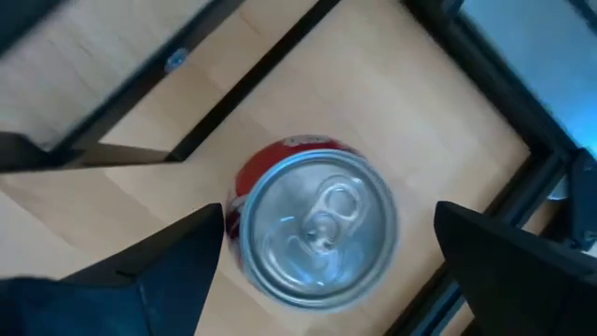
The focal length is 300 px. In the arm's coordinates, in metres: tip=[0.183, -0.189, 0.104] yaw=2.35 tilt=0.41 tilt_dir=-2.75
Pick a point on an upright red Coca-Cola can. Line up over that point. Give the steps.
Upright red Coca-Cola can: at (313, 227)
Where the gripper would land: (326, 218)
Offset right in the picture ≈ -0.006 m
Offset up in the picture ≈ -0.002 m
Picture right, in the arm's axes = (cos(yaw), sin(yaw)) = (cos(2.35), sin(2.35)) = (-0.703, 0.711)
Picture up, in the arm's axes = (-sin(yaw), cos(yaw)) = (-0.711, -0.703)
Move = offset right × picture right + offset up × picture up = -0.006 × (-0.703, 0.711) + (-0.002) × (-0.711, -0.703) = (0.006, -0.003) m
Goal = tip + move = (0.183, -0.189) + (0.006, -0.003) = (0.189, -0.192) m
Length of the move = √(0.006² + (-0.003)²) = 0.007 m
Lined up before the move (within 0.02 m)? 0.007 < 0.02, so yes
